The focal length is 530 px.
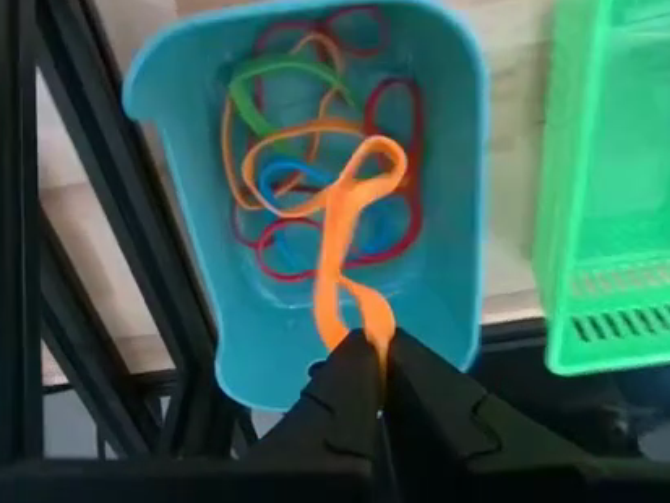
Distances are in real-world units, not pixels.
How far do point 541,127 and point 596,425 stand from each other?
0.637 feet

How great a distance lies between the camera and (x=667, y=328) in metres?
0.23

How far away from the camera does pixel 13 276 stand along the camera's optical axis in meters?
0.12

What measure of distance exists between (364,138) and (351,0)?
0.256 ft

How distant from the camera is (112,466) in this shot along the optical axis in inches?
1.37

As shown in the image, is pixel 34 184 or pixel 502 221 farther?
pixel 502 221

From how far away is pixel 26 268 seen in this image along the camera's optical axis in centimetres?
12.8

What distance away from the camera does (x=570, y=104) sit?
0.574 feet

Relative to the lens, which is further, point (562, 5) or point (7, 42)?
point (562, 5)

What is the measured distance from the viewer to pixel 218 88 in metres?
0.20

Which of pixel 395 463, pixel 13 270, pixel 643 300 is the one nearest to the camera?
pixel 395 463

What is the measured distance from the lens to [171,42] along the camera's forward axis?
0.471 ft

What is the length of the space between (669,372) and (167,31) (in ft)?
0.96

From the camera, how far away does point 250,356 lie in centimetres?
23.0

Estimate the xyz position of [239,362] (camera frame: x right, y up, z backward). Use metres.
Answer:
(-0.041, -0.047, -0.223)

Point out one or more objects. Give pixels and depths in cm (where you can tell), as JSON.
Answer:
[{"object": "blue bin", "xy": [456, 151], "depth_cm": 18.3}, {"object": "orange rubber band", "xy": [349, 236]}]

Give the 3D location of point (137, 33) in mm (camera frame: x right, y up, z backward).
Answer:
(-74, 82, -195)

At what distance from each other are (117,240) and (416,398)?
7.05 inches
